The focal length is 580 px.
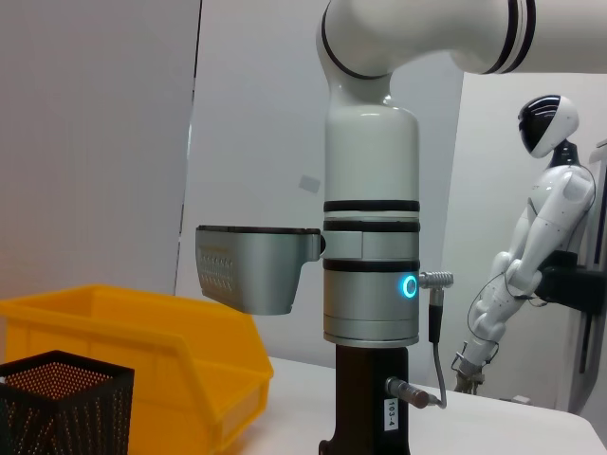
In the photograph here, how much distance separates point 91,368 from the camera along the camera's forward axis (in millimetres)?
412

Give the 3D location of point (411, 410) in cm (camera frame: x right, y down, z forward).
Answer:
(13.5, 21.6, 69.1)

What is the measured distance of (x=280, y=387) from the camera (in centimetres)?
72.9

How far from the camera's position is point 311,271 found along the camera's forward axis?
0.869 meters

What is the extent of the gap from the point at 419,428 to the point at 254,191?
423 millimetres

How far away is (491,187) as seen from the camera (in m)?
2.536

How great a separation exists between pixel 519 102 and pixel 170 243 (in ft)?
6.751

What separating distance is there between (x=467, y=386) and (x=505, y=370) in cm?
53.9

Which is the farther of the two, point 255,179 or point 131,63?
point 255,179

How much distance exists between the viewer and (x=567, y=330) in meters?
1.950

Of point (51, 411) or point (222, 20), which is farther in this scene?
point (222, 20)

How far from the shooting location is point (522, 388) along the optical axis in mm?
2436

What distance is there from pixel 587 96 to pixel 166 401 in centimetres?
246.1

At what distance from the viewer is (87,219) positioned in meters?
0.680

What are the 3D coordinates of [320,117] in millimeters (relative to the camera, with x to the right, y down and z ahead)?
(35, -171, 873)

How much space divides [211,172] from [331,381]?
0.368 m

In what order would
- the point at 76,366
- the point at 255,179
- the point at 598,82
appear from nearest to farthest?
the point at 76,366 → the point at 255,179 → the point at 598,82

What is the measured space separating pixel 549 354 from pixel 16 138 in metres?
2.337

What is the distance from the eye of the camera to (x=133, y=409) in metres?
0.479

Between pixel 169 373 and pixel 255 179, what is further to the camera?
pixel 255 179

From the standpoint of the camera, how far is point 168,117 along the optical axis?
85.1 centimetres

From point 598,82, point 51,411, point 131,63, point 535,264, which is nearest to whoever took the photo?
point 51,411

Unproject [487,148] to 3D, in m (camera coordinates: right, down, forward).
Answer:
(0.833, -0.356, 2.538)
